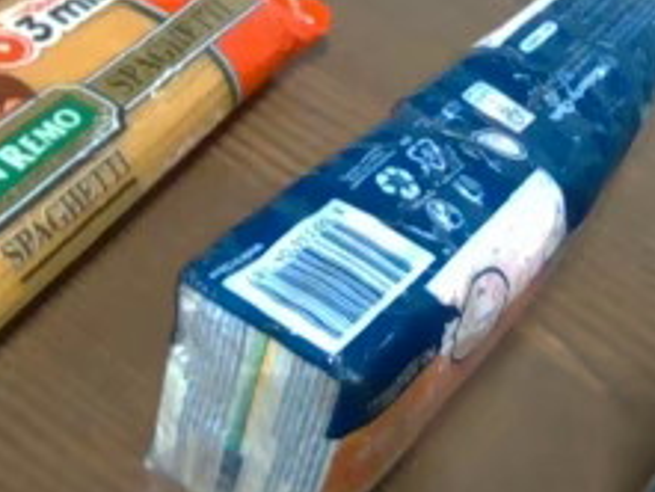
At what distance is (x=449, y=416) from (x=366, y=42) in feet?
0.668

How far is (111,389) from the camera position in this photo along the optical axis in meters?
0.278

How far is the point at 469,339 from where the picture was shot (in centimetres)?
25.5

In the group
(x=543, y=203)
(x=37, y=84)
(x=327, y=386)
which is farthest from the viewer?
(x=37, y=84)

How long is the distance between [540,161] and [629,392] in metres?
0.094

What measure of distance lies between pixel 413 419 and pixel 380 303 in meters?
0.043

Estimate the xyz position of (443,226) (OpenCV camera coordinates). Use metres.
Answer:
(0.030, -0.005, 0.247)

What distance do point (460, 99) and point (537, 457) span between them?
0.115 metres

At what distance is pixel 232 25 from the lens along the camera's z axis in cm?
36.3

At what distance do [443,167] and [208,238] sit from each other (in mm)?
98

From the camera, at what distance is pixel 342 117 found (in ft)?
1.296

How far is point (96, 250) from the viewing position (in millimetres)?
314

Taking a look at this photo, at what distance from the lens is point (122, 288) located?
306mm

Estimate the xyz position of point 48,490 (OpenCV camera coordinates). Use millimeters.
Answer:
(-70, 62, 252)

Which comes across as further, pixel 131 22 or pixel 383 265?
pixel 131 22

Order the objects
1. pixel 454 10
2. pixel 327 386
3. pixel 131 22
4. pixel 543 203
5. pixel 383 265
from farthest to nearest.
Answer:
pixel 454 10 → pixel 131 22 → pixel 543 203 → pixel 383 265 → pixel 327 386

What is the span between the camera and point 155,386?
0.282m

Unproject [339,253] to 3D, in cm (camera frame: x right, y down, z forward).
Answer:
(0.4, 0.2, 23.1)

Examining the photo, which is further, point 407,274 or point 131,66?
point 131,66

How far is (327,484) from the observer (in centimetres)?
22.9

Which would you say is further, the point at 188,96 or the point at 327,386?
the point at 188,96

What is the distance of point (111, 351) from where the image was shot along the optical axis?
0.287 metres

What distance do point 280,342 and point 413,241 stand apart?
48 millimetres
